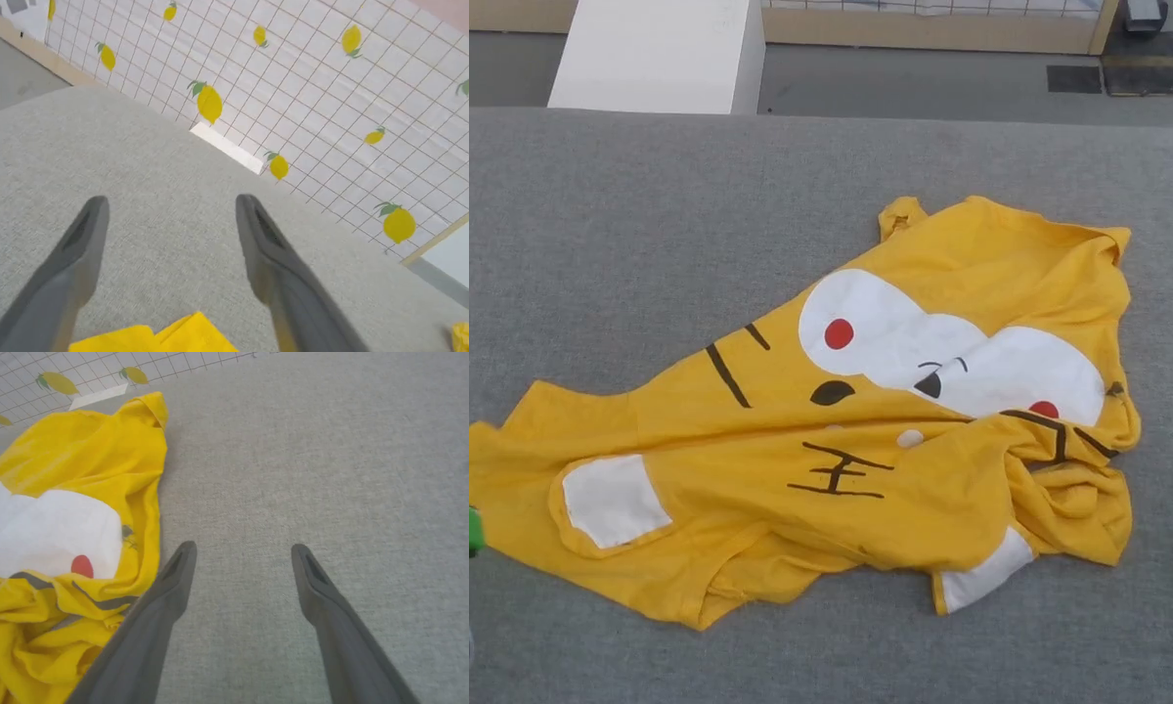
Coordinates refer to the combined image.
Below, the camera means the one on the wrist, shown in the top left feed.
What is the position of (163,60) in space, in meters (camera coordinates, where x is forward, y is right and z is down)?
(0.877, -0.194, -0.319)

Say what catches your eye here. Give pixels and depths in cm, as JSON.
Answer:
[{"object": "lemon wall", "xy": [299, 74], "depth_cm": 82.4}]

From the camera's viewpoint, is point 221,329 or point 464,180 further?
point 464,180

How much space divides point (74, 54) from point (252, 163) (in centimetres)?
63.5

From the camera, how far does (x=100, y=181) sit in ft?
0.888

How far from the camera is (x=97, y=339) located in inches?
6.45

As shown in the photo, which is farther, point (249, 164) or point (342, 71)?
point (249, 164)

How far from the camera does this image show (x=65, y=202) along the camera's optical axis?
23.6cm

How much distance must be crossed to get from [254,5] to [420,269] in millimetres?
993

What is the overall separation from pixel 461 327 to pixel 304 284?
0.364m

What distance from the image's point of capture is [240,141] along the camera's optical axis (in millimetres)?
936

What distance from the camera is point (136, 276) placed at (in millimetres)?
219

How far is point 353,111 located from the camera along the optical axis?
2.747ft

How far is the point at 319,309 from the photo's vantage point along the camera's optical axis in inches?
2.81

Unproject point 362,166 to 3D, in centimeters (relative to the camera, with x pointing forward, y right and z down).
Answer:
(89.1, 30.8, -2.4)

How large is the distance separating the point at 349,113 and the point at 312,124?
0.267ft

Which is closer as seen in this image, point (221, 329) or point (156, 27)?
point (221, 329)

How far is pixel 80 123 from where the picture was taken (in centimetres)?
32.5
